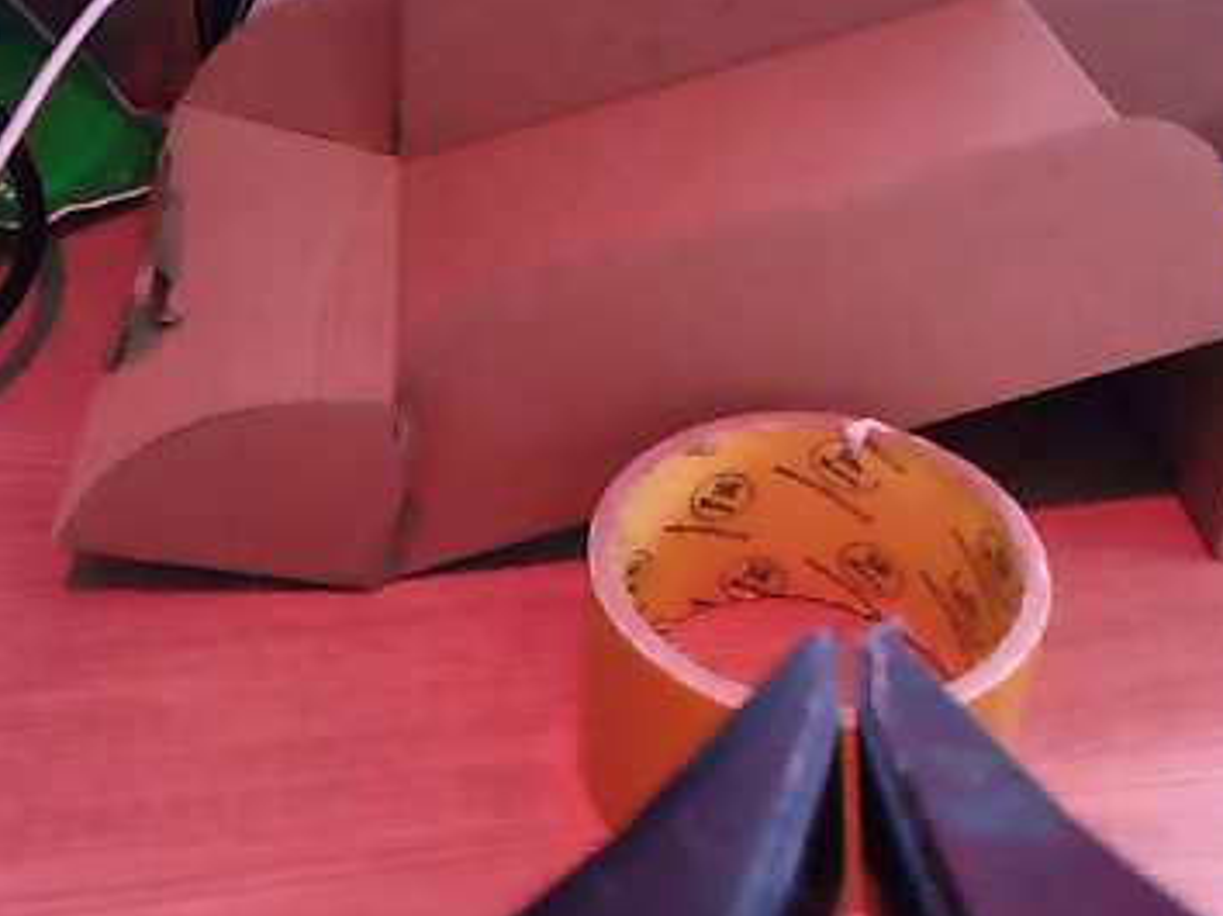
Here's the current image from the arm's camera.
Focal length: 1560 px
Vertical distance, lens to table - 24.0 centimeters
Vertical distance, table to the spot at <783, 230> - 8.7 centimeters
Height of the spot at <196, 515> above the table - 2.1 centimeters
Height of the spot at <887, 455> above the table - 4.8 centimeters
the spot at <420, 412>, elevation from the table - 4.3 centimeters
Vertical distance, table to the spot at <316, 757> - 0.0 centimeters
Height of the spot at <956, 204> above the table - 9.4 centimeters
